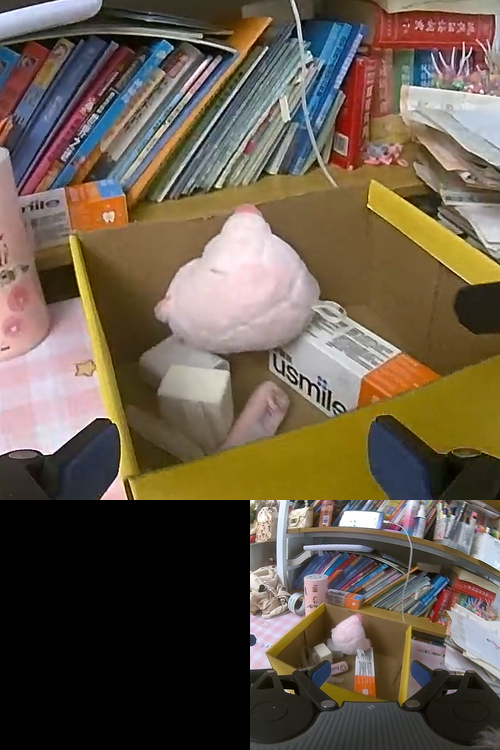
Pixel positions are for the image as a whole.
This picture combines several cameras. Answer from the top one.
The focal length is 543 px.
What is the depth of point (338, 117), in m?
0.643
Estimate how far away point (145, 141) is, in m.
0.554
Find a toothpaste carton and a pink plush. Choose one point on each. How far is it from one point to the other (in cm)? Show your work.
Toothpaste carton: at (346, 365), depth ≈ 33.7 cm
Pink plush: at (241, 293), depth ≈ 32.1 cm
Offset in the image plane ≈ 8.0 cm
Depth offset = 33.7 − 32.1 = 1.6 cm
Total distance = √(offset in the image plane² + depth offset²) = √(8.0² + 1.6²) = 8.2 cm
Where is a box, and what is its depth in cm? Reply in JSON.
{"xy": [317, 492], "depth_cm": 23.9}
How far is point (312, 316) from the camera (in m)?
0.345
